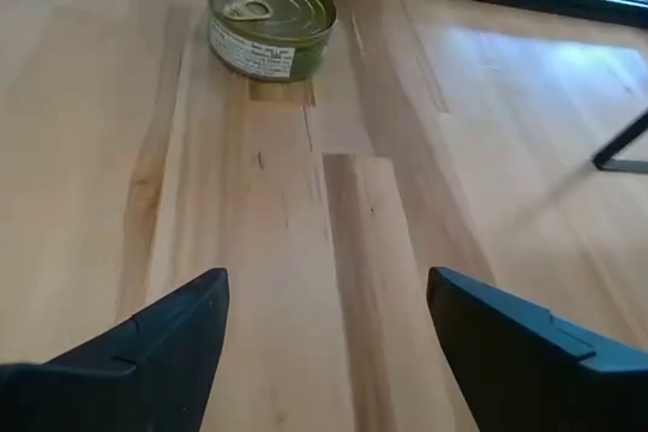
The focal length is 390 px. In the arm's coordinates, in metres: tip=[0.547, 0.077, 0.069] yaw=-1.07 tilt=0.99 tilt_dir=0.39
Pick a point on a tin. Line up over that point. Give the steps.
Tin: pixel (270, 34)
Where the gripper would land: (294, 355)
Gap right in the image ≈ -0.021 m
Gap up in the image ≈ 0.182 m
Image right, in the arm's axes = (cos(yaw), sin(yaw)) = (cos(-1.07), sin(-1.07)) = (0.480, -0.877)
Image up, in the arm's axes = (-sin(yaw), cos(yaw)) = (0.877, 0.480)
Move = gap right × image right + gap up × image up = -0.021 × (0.480, -0.877) + 0.182 × (0.877, 0.480) = (0.150, 0.106) m
Target = tip + move = (0.547, 0.077) + (0.150, 0.106) = (0.697, 0.183) m
Length of the move = √(0.150² + 0.106²) = 0.184 m
Already lined up (within 0.02 m)? 0.184 ≥ 0.02, so no
